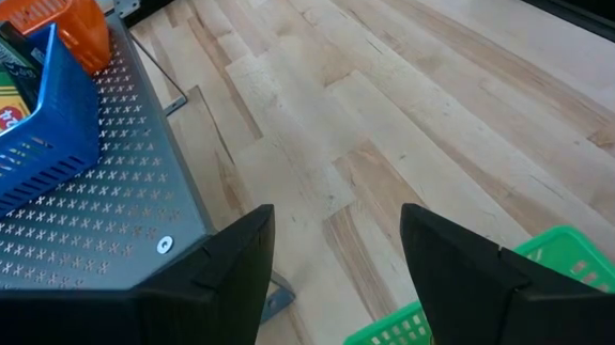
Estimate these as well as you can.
[request] gripper to the green basket located at <559, 249> move?? left right up down fwd back
Use a full sentence.
[reply] The hand-frame displacement from the fingertips to the green basket located at <559, 249> is 13.8 cm right, 6.5 cm down and 7.6 cm forward.
[request] Which side of the fingers is the blue basket located at <42, 152> on, and how far over? Use a full sentence.
[reply] I need to move sideways to line up with the blue basket located at <42, 152>, and the move is 17.1 cm left.
[request] i need the depth for the blue basket located at <42, 152>
Use a full sentence.
[reply] The distance from the camera to the blue basket located at <42, 152> is 20.8 cm.
